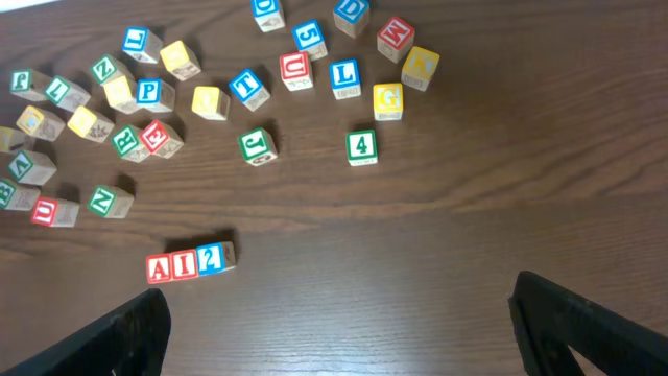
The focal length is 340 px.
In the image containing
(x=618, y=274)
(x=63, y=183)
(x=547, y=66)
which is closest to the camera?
(x=618, y=274)

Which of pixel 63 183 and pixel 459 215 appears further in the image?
pixel 63 183

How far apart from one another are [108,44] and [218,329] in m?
0.397

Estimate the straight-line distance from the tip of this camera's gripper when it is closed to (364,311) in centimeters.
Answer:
28.3

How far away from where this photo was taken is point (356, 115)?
1.269ft

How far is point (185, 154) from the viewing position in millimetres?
412

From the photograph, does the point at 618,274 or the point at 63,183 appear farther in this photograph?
the point at 63,183

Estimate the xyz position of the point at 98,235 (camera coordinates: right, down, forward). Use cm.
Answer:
(-28.7, 6.1, 41.5)

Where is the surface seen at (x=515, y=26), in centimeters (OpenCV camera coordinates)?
(20.6, -17.8, 37.4)

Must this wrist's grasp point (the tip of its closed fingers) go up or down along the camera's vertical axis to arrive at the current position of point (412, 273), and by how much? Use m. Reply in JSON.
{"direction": "down", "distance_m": 0.056}

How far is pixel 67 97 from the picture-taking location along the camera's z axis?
0.415m

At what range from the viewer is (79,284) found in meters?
0.410

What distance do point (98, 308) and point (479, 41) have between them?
0.543 meters

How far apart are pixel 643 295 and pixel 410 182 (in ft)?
0.801

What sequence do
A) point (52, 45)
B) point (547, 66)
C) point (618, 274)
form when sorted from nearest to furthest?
point (618, 274) < point (547, 66) < point (52, 45)

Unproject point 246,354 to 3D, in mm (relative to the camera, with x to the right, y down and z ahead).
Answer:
(-92, 185, 370)

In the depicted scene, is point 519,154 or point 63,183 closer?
point 519,154

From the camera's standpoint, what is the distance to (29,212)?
433 mm

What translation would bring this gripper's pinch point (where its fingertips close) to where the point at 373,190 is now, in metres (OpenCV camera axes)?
(0.047, -0.030, 0.279)

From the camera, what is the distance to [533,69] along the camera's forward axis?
36.5 centimetres

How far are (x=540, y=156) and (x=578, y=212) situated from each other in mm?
68

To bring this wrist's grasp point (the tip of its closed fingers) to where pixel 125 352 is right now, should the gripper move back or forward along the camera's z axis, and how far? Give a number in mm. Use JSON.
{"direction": "back", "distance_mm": 18}

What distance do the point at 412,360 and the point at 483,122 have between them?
0.858 ft

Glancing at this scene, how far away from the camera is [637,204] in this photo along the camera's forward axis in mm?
334

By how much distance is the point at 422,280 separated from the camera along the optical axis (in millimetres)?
354

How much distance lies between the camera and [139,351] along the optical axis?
3.22 inches

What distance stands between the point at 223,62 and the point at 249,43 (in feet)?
0.131
